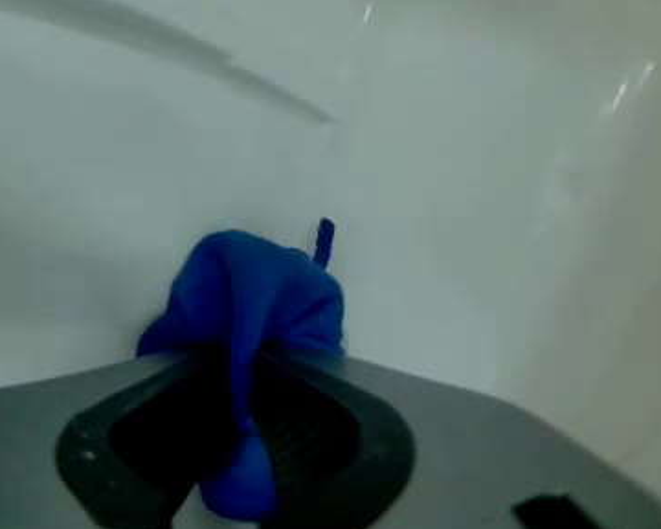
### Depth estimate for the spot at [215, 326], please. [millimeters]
102 millimeters

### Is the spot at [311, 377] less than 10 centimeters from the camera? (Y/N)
Y

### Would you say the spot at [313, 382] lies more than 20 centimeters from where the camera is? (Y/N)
N

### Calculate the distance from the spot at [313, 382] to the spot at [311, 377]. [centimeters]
0.3 centimeters

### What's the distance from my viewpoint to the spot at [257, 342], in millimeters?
106 millimeters

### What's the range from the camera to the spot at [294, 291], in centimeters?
11.3 centimeters

